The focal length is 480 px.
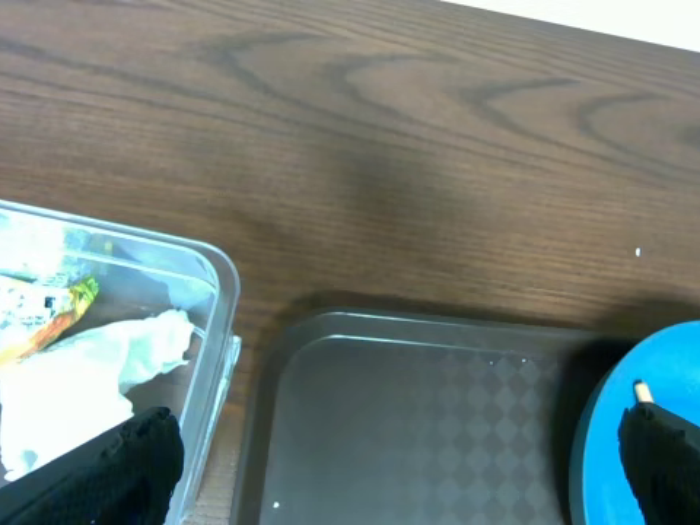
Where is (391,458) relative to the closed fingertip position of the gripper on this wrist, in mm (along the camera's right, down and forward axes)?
(15, 77, 171)

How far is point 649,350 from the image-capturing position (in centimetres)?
26.5

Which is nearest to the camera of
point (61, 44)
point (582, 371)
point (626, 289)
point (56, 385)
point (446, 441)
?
point (56, 385)

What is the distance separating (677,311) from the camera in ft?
1.05

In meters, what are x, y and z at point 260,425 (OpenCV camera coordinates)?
(-0.048, 0.089, 0.263)

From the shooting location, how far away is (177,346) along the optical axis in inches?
10.35

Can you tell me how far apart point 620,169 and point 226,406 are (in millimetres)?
338

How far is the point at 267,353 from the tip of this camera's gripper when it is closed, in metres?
0.19

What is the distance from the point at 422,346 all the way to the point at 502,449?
0.253ft

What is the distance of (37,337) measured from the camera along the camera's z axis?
0.23m

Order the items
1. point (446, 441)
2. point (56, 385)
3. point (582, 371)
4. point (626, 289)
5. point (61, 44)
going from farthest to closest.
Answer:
1. point (61, 44)
2. point (626, 289)
3. point (582, 371)
4. point (446, 441)
5. point (56, 385)

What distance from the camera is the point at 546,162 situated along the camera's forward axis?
357 millimetres

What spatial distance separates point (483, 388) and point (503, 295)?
6.6 cm

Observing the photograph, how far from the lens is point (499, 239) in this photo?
32.8 cm

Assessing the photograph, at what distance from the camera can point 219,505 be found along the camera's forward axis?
0.25m

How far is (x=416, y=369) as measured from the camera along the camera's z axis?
28.5cm

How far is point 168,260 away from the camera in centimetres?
21.3

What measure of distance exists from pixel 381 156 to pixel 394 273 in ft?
0.29

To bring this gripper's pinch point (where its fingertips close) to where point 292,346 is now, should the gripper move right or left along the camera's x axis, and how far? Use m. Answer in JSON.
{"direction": "left", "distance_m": 0.041}

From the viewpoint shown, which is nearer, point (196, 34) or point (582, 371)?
point (582, 371)

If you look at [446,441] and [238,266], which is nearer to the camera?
[446,441]

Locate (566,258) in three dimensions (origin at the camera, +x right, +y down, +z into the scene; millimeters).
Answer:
(156, -3, 327)

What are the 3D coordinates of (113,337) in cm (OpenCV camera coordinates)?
(-11.8, 3.8, 25.1)

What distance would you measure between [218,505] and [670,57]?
517mm

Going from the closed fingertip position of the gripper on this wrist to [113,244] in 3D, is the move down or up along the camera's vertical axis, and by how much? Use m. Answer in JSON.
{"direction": "up", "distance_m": 0.041}

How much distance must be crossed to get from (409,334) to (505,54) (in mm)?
264

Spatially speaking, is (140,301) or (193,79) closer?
(140,301)
